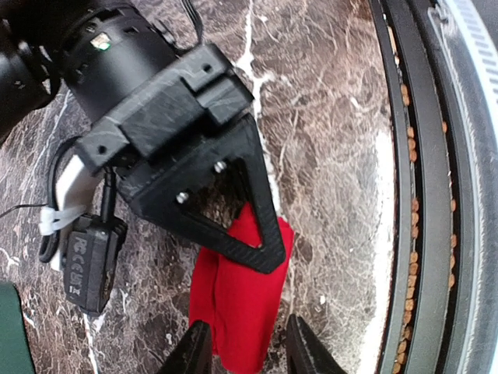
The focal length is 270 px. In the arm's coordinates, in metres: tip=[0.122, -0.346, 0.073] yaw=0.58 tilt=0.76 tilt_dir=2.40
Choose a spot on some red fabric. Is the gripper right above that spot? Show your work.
Red fabric: at (236, 299)
Spot straight below the gripper: (267, 310)
Gap right in the picture ~ -0.016 m
Gap up in the picture ~ 0.007 m
Picture right, in the arm's axes = (cos(yaw), sin(yaw)) = (cos(0.58), sin(0.58)) = (0.836, 0.548)
Picture up, in the arm's axes = (-sin(yaw), cos(yaw)) = (-0.548, 0.836)
Move = gap right * picture right + gap up * picture up = -0.016 * (0.836, 0.548) + 0.007 * (-0.548, 0.836) = (-0.017, -0.003) m
New position = tip + move = (0.122, -0.346) + (-0.017, -0.003) = (0.105, -0.349) m
Length of the move = sqrt((-0.017)**2 + (-0.003)**2) = 0.017 m
Lined up (within 0.02 m)? 0.017 < 0.02, so yes
